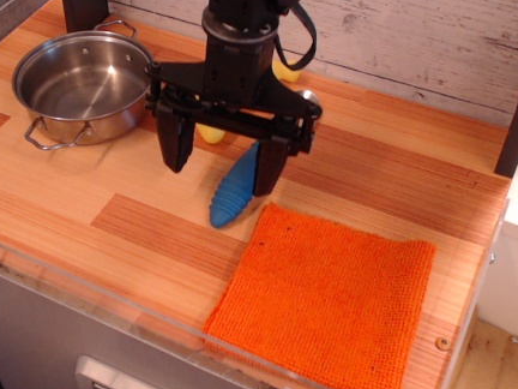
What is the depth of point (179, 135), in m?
0.429
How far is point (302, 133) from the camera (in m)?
0.409
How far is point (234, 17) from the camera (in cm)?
36.5
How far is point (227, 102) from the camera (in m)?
0.398
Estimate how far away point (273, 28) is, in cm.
37.3
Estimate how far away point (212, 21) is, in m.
0.373
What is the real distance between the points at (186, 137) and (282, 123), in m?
0.069
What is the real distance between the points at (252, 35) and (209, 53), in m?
0.029
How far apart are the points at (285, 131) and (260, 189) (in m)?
0.044
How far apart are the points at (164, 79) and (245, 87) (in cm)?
4.9
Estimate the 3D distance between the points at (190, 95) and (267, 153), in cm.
5.9
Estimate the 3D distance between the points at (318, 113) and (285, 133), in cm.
2.1
